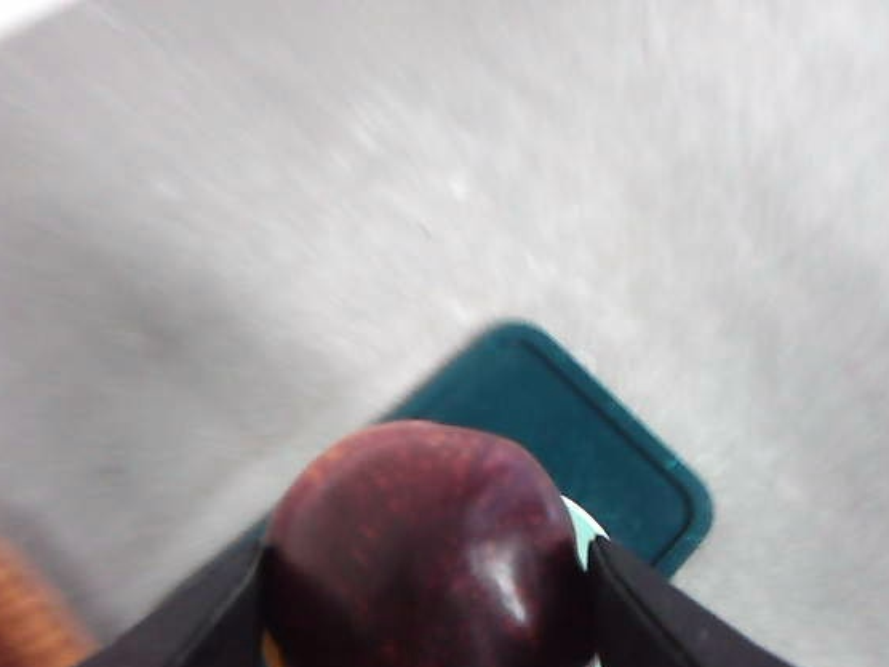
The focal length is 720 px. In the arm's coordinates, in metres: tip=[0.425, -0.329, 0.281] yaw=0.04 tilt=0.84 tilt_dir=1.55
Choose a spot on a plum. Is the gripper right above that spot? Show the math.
Plum: at (426, 594)
Where the gripper would land: (437, 559)
Offset right in the picture: about -0.002 m
Offset up in the picture: about -0.009 m
Picture right, in the arm's axes = (cos(yaw), sin(yaw)) = (cos(0.04), sin(0.04)) = (0.999, 0.040)
Picture up, in the arm's axes = (-sin(yaw), cos(yaw)) = (-0.040, 0.999)
Move = offset right * picture right + offset up * picture up = -0.002 * (0.999, 0.040) + (-0.009) * (-0.040, 0.999) = (-0.002, -0.009) m
New position = tip + move = (0.425, -0.329) + (-0.002, -0.009) = (0.423, -0.338) m
Distance to move = sqrt((-0.002)^2 + (-0.009)^2) = 0.009 m
Lined up (within 0.02 m)? 0.009 < 0.02, so yes
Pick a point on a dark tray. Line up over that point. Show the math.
Dark tray: at (547, 400)
Where the gripper would land: (437, 559)
Offset right in the picture: about 0.082 m
Offset up in the picture: about 0.153 m
Picture right, in the arm's axes = (cos(yaw), sin(yaw)) = (cos(0.04), sin(0.04)) = (0.999, 0.040)
Picture up, in the arm's axes = (-sin(yaw), cos(yaw)) = (-0.040, 0.999)
Move = offset right * picture right + offset up * picture up = 0.082 * (0.999, 0.040) + 0.153 * (-0.040, 0.999) = (0.076, 0.156) m
New position = tip + move = (0.425, -0.329) + (0.076, 0.156) = (0.501, -0.173) m
Distance to move = sqrt(0.076^2 + 0.156^2) = 0.174 m
Lined up before moving (within 0.02 m)? 0.174 >= 0.02, so no
